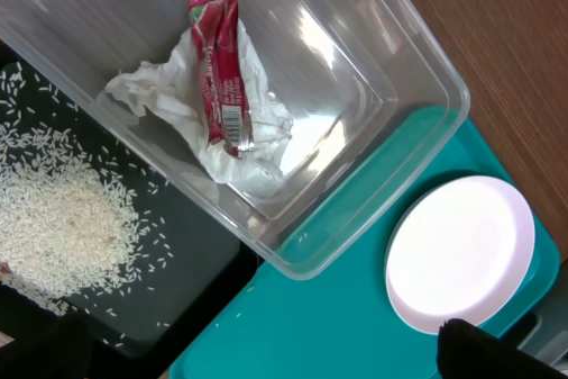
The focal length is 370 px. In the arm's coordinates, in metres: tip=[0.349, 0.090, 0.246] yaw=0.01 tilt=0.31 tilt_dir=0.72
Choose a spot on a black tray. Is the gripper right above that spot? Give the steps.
Black tray: at (126, 369)
Where the gripper would land: (203, 176)
Gap right in the image ≈ -0.080 m
Gap up in the image ≈ -0.194 m
Image right, in the arm's axes = (cos(yaw), sin(yaw)) = (cos(0.01), sin(0.01)) = (1.000, 0.010)
Image up, in the arm's axes = (-sin(yaw), cos(yaw)) = (-0.010, 1.000)
Move = gap right · image right + gap up · image up = -0.080 · (1.000, 0.010) + (-0.194) · (-0.010, 1.000) = (-0.078, -0.195) m
Target = tip + move = (0.349, 0.090) + (-0.078, -0.195) = (0.271, -0.105) m
Length of the move = √((-0.078)² + (-0.195)²) = 0.210 m
Lined up (within 0.02 m)? 0.210 ≥ 0.02, so no
